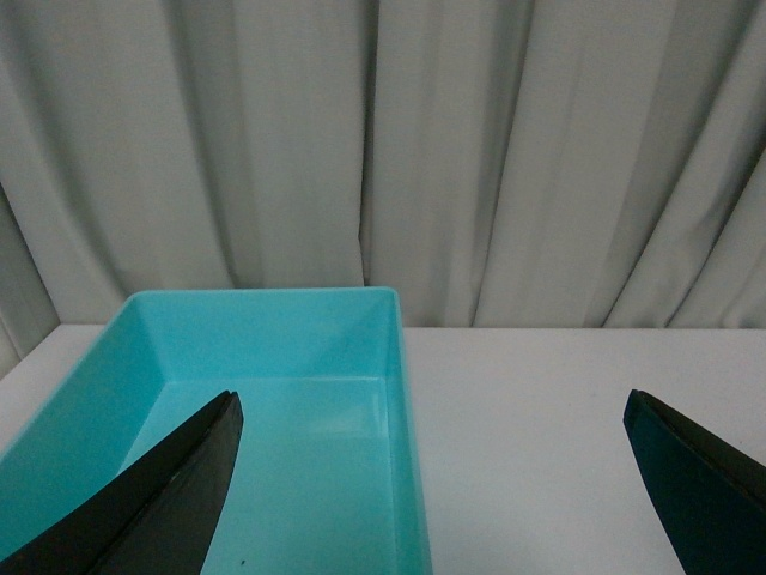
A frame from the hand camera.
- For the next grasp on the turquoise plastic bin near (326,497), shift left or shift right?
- left
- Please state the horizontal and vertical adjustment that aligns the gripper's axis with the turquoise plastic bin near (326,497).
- left: 2.0 inches, down: 9.6 inches
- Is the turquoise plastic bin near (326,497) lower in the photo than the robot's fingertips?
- yes
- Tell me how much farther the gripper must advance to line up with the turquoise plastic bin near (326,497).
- roughly 6.2 inches
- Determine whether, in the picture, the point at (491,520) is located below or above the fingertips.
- below
